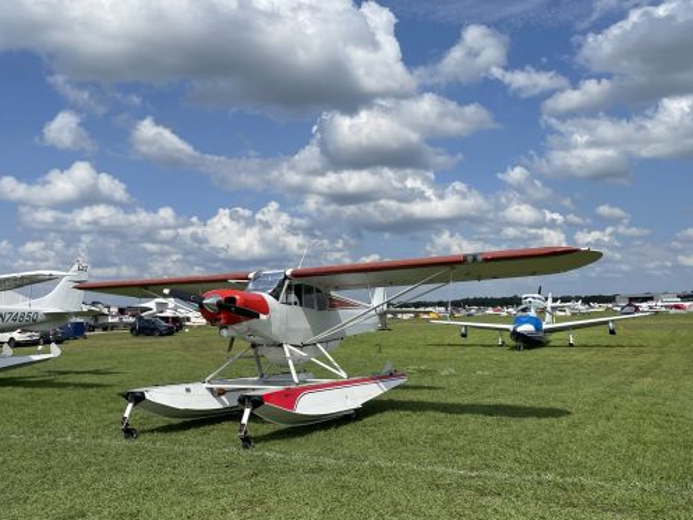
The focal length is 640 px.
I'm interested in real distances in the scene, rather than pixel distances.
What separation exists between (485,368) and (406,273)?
25.6ft

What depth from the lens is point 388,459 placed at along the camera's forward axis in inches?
287

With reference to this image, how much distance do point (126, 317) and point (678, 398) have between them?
64.4 m

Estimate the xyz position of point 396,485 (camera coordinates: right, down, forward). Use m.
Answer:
(0.48, 2.16, 6.07)

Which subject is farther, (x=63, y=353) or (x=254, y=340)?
(x=63, y=353)

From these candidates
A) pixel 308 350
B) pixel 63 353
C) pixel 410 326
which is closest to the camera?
pixel 308 350

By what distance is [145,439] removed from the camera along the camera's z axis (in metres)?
8.71

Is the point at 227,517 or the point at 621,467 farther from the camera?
the point at 621,467

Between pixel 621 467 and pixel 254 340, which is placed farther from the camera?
pixel 254 340

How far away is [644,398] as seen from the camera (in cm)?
1188

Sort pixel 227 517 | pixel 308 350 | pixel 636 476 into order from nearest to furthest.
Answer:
pixel 227 517 < pixel 636 476 < pixel 308 350

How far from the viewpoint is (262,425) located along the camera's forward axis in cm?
979

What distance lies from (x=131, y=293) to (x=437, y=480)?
387 inches

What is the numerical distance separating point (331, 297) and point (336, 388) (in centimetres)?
263

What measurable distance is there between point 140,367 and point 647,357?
16666 mm

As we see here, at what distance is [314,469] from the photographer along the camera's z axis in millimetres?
6846

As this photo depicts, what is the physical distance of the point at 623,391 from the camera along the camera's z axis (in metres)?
12.9

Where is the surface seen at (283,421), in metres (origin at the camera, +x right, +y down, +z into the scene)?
(-0.88, 2.28, 8.95)

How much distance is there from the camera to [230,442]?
8441mm

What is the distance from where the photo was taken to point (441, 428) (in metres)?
9.11

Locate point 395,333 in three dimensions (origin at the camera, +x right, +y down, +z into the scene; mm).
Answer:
(3071, 4688, 40204)

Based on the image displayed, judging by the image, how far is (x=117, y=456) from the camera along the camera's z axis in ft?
24.9

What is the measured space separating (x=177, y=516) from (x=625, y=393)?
995 centimetres
